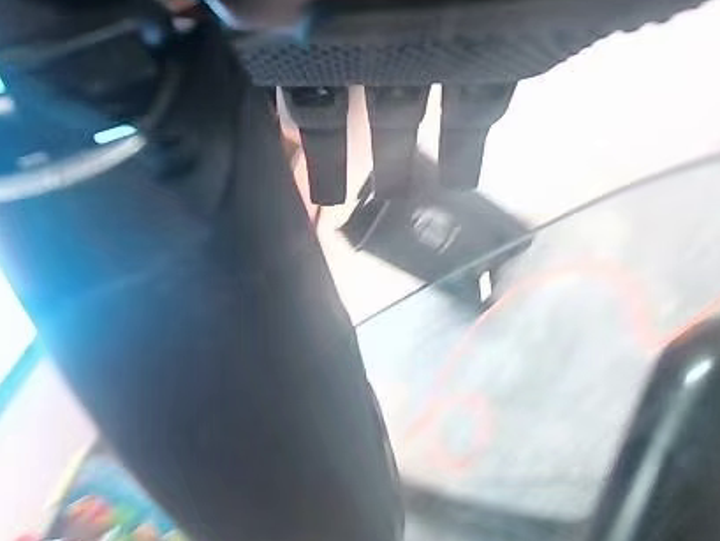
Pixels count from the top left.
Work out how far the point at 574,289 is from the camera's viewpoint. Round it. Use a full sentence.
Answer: From the viewpoint of this photo, the point at 574,289 is 15 inches away.
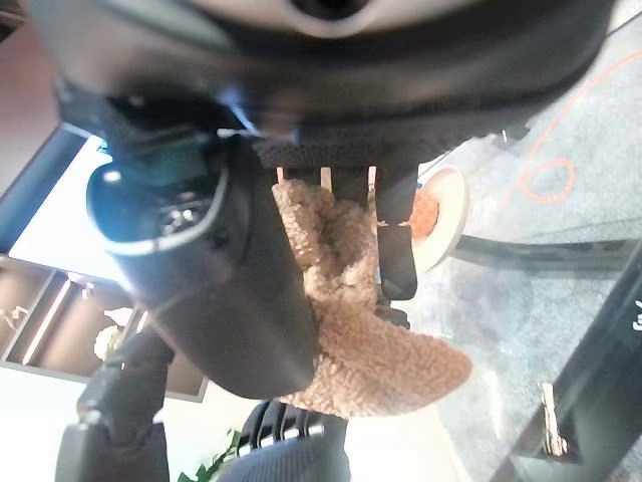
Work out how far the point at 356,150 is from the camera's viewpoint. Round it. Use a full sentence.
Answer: From the viewpoint of this photo, the point at 356,150 is 3 inches away.
